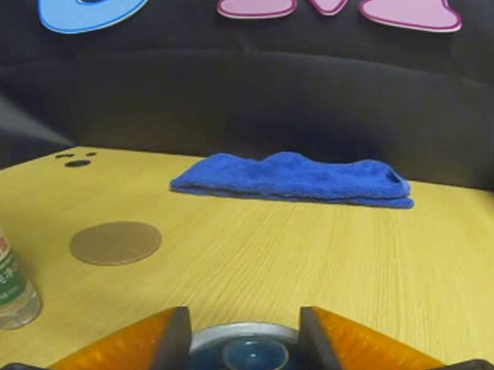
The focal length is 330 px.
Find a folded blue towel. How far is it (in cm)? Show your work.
Location: (294, 179)
Opposite edges: (186, 170), (407, 184)
Size in pixels = sqrt((407 - 186)^2 + (184 - 170)^2) = 221 px
True size ≈ 34.4 cm
Distance = focal length * true size / size in pixels = 330 * 34.4 / 221 = 51.4 cm
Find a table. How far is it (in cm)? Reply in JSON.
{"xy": [459, 279], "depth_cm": 26.7}
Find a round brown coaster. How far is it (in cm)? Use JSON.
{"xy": [115, 242], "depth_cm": 33.4}
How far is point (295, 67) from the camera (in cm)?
49.2
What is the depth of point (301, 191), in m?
0.467
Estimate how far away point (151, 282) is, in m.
0.272
